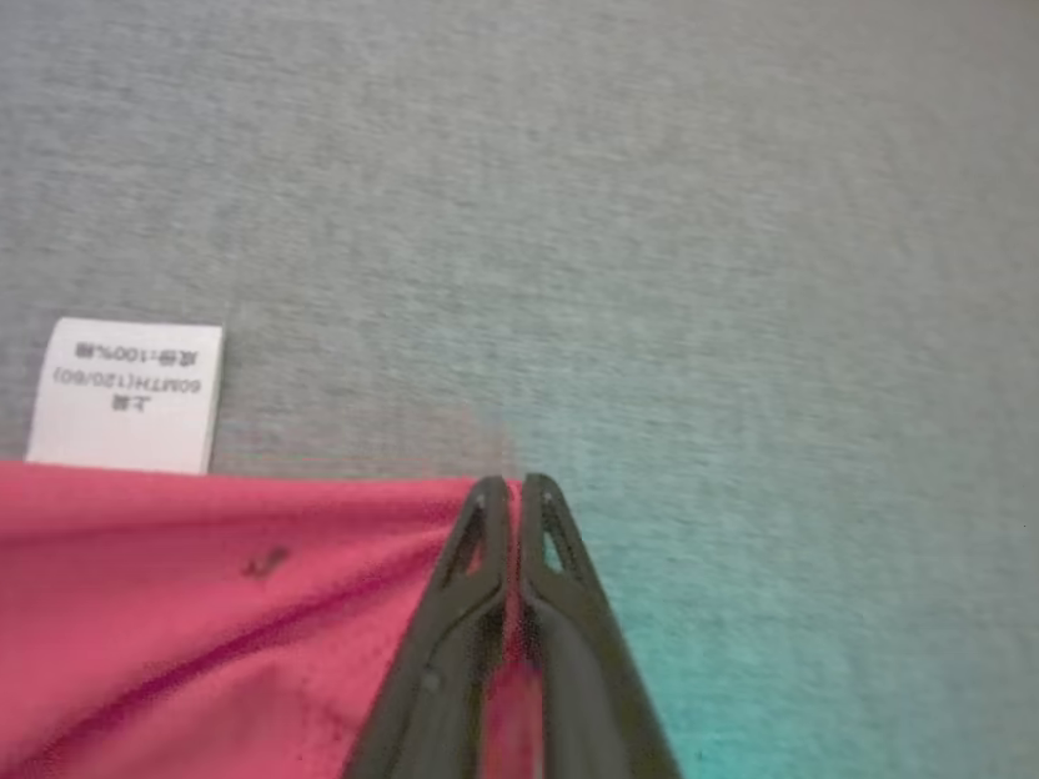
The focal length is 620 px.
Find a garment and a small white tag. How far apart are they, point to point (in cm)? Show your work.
Garment: at (38, 651), depth ≈ 8.2 cm
Small white tag: at (128, 392), depth ≈ 9.9 cm
Gap across the image ≈ 3.5 cm
Depth gap = 9.9 − 8.2 = 1.7 cm
Total distance = √(gap across the image² + depth gap²) = √(3.5² + 1.7²) = 3.9 cm
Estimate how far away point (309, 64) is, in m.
0.14
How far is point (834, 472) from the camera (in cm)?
13.1
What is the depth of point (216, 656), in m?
0.09
